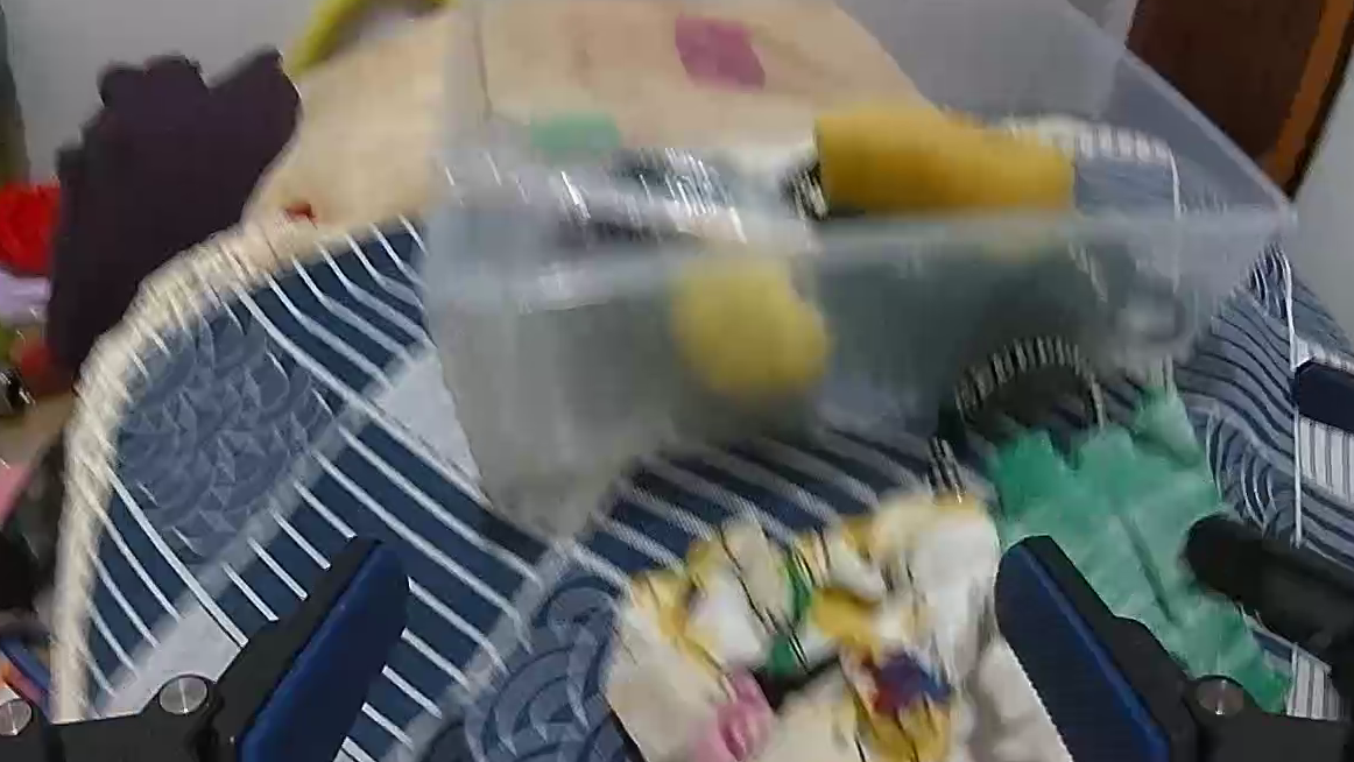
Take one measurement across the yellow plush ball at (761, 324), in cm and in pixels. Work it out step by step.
Physical size ~ 3.1 cm
Endpoints: (678, 347), (817, 309)
Size in the image = sqrt((817 - 678)**2 + (347 - 309)**2) = 144 px
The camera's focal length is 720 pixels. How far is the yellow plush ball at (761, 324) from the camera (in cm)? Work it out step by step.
Distance from the camera = focal length * physical size / size in the image = 720 * 3.1 / 144 = 15.5 cm
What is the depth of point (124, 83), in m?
0.545
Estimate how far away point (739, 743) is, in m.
0.111
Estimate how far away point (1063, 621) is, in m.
0.083
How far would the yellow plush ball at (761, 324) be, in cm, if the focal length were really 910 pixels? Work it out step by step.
Distance from the camera = focal length * physical size / size in the image = 910 * 3.1 / 144 = 19.6 cm
